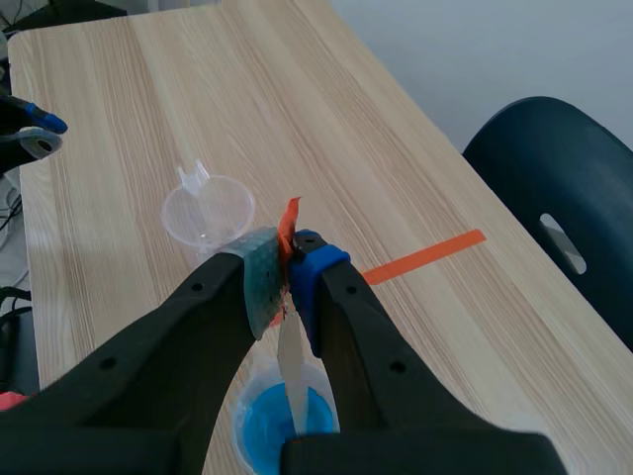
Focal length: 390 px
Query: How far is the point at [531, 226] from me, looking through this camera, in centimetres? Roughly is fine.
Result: Approximately 59 cm
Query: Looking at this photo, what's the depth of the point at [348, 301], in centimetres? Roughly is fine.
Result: Approximately 9 cm
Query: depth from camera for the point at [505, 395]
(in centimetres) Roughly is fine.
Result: Approximately 42 cm
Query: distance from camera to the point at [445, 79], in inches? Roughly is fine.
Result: Approximately 43 in
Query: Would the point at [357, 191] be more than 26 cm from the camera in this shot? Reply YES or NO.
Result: YES
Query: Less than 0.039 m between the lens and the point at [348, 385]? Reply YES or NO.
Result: NO
